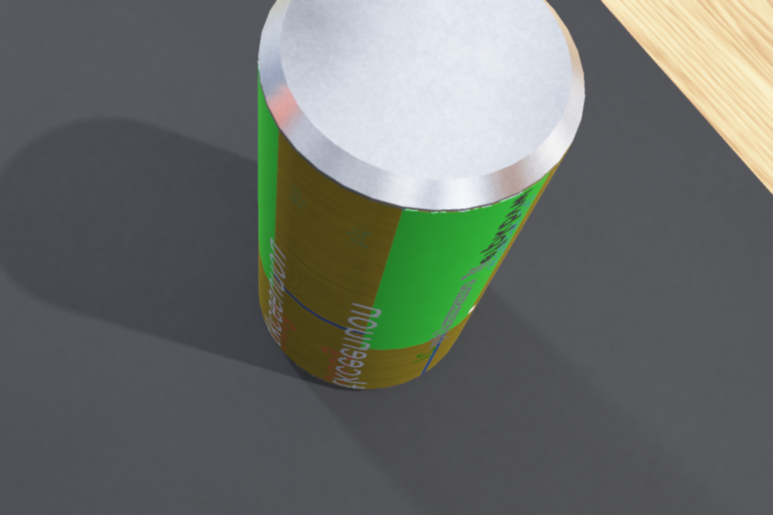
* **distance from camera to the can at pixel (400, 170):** 16 cm
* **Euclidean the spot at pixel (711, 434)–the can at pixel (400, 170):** 17 cm
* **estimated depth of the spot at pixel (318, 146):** 16 cm
